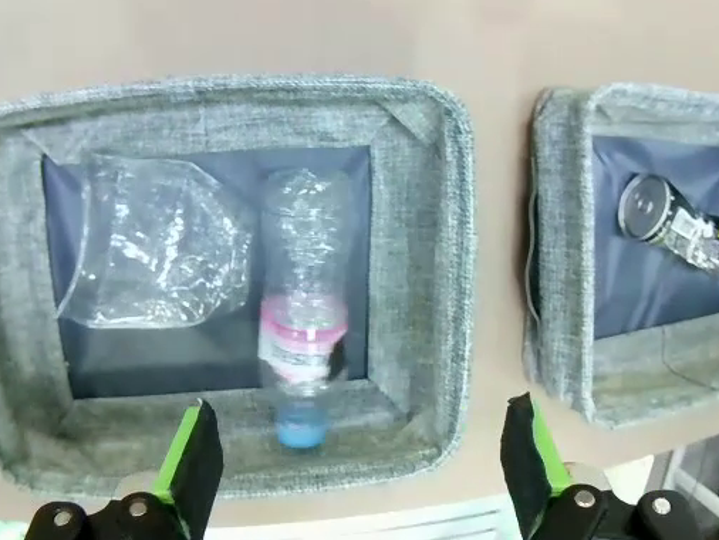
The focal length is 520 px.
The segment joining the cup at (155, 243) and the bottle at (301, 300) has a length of 10.1 cm.
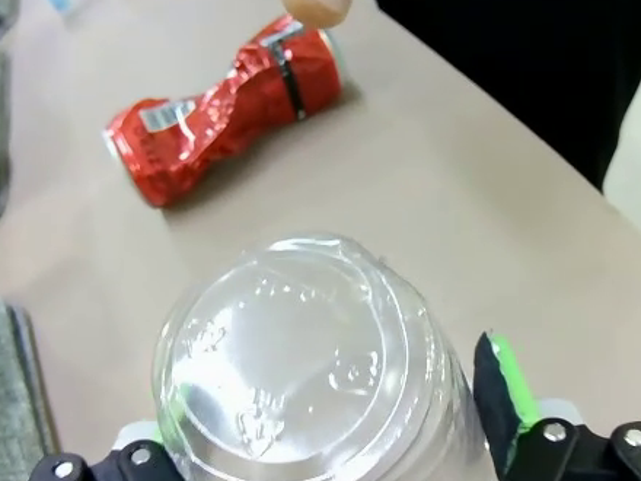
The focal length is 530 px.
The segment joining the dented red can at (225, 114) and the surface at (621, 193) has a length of 119.5 cm.
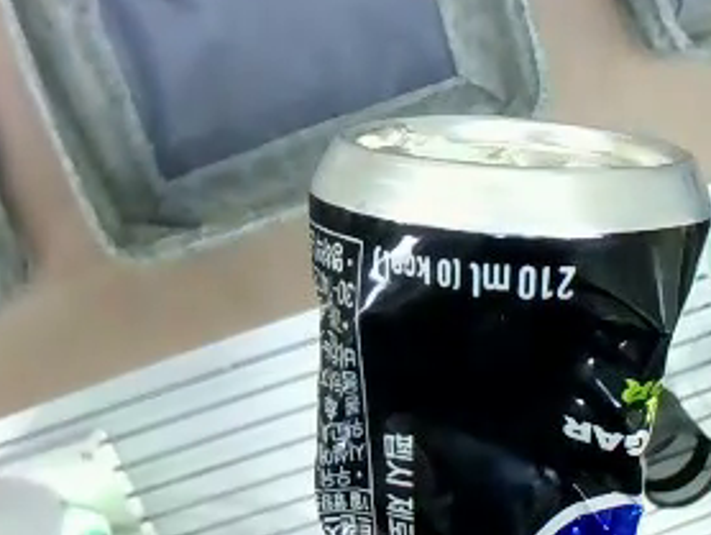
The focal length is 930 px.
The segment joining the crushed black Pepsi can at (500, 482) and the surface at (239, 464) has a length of 76.3 cm.
